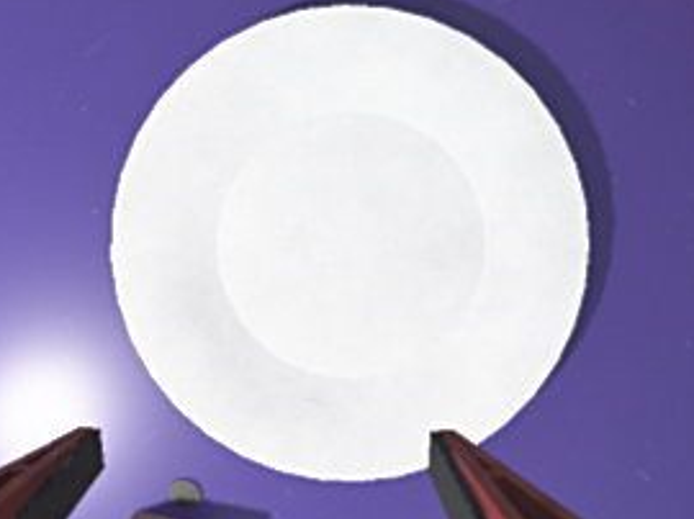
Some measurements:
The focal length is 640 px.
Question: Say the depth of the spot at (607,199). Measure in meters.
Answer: 0.361 metres

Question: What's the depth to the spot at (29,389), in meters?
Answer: 0.359 metres

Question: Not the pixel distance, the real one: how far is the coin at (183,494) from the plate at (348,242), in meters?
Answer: 0.186 metres

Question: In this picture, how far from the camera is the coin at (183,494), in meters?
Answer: 0.366 metres

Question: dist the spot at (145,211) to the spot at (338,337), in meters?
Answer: 0.129 metres

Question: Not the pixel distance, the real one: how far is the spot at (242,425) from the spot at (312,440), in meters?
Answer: 0.041 metres

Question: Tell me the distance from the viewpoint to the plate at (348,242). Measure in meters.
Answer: 0.354 metres

